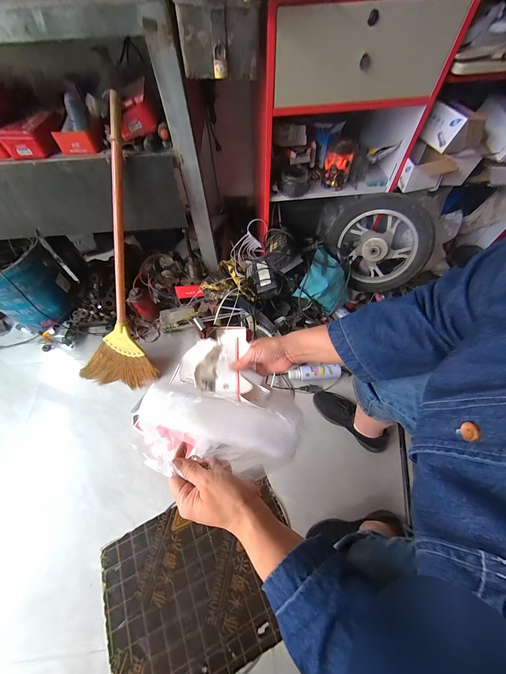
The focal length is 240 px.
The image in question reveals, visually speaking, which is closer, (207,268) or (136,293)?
(136,293)

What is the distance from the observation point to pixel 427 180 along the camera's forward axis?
750 millimetres

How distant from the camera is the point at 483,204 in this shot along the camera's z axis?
1.06 meters

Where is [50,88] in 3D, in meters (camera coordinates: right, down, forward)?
(-0.647, -0.795, 0.773)

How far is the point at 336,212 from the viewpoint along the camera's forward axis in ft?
3.16

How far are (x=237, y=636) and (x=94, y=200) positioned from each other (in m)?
1.06

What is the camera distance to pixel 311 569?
243 millimetres

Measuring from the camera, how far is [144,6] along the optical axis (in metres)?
0.45

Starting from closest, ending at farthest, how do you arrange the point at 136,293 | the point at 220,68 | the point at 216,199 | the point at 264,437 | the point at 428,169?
the point at 264,437
the point at 220,68
the point at 428,169
the point at 136,293
the point at 216,199

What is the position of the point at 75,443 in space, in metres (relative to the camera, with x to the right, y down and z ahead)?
(-0.602, 0.363, 0.824)

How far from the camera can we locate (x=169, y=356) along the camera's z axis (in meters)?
1.00

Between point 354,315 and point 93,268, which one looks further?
point 93,268

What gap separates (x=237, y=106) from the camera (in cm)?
83.5

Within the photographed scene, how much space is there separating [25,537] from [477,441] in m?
1.09

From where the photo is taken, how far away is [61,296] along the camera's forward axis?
3.104 feet

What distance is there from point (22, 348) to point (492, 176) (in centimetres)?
187.0

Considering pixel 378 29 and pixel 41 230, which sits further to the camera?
pixel 41 230

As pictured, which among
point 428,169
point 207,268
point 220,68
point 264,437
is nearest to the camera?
point 264,437

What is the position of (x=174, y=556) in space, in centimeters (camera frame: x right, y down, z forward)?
(-14.3, 40.0, 44.0)

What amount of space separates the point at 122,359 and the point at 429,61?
4.441 feet

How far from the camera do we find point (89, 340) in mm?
990

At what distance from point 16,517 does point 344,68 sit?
157.7 cm

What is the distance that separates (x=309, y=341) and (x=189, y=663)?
1.747ft
